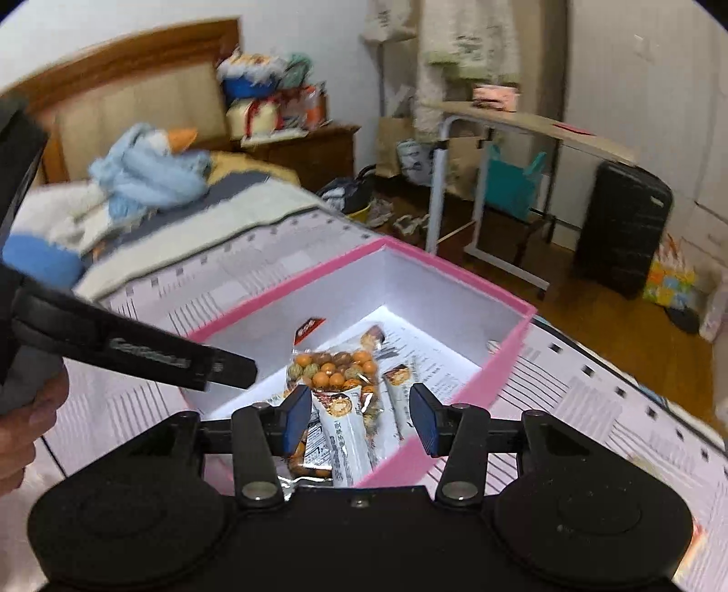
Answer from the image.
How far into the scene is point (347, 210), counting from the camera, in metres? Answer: 1.137 metres
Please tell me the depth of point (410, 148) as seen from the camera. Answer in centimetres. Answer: 146.6 centimetres
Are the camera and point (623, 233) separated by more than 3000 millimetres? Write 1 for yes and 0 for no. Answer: 0
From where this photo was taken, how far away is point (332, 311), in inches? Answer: 15.9 inches
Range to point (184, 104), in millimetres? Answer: 916 millimetres
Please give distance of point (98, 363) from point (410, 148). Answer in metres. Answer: 1.636 metres
